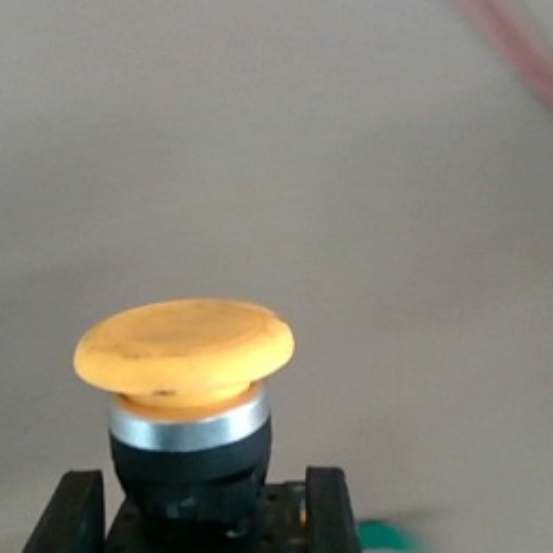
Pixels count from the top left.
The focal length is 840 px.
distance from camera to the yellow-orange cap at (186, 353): 5.6 inches
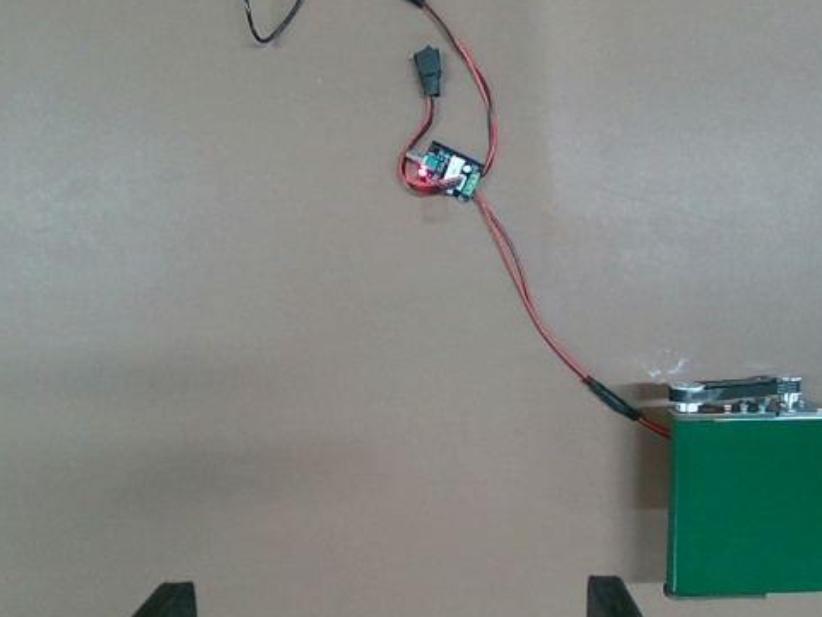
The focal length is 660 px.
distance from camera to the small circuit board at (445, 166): 21.9 inches
